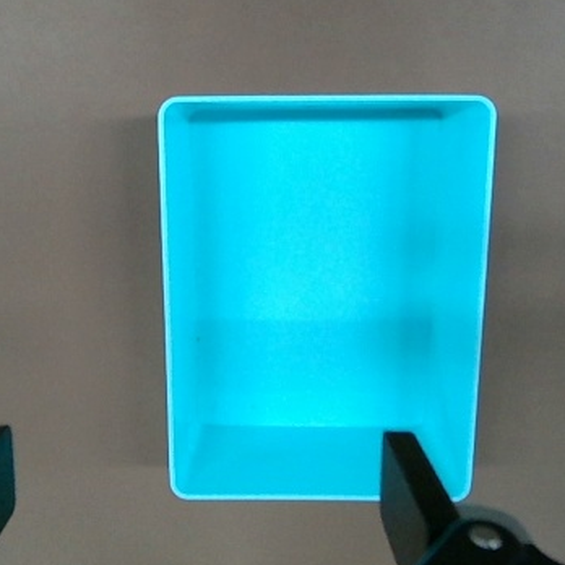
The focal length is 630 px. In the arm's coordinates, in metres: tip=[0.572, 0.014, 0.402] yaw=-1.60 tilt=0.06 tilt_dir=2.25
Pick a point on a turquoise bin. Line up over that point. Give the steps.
Turquoise bin: pixel (325, 219)
Spot straight below the gripper: (247, 213)
Gap right in the picture ≈ 0.068 m
Gap up in the picture ≈ -0.006 m
Picture right, in the arm's axes = (cos(yaw), sin(yaw)) = (cos(-1.60), sin(-1.60)) = (-0.029, -1.000)
Picture up, in the arm's axes = (-sin(yaw), cos(yaw)) = (1.000, -0.029)
Move = gap right × picture right + gap up × picture up = 0.068 × (-0.029, -1.000) + (-0.006) × (1.000, -0.029) = (-0.008, -0.068) m
Goal = tip + move = (0.572, 0.014) + (-0.008, -0.068) = (0.564, -0.054) m
Distance to move = √((-0.008)² + (-0.068)²) = 0.068 m
Already lined up (within 0.02 m)? 0.068 ≥ 0.02, so no
